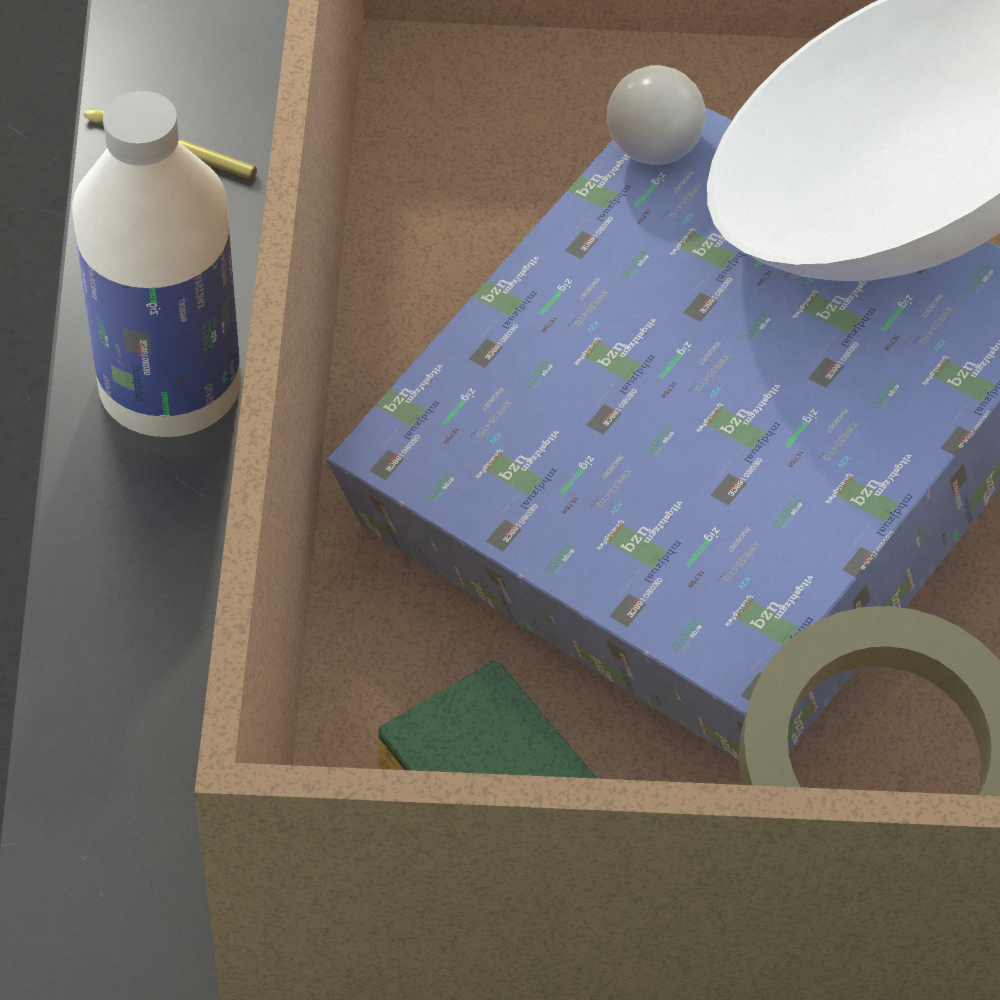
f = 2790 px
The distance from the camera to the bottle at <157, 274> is 1172 millimetres.
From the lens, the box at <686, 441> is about 1144 millimetres away.
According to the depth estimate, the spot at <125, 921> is 1112 millimetres from the camera.
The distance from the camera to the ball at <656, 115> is 1192 millimetres.
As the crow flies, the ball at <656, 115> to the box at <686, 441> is 148 millimetres.
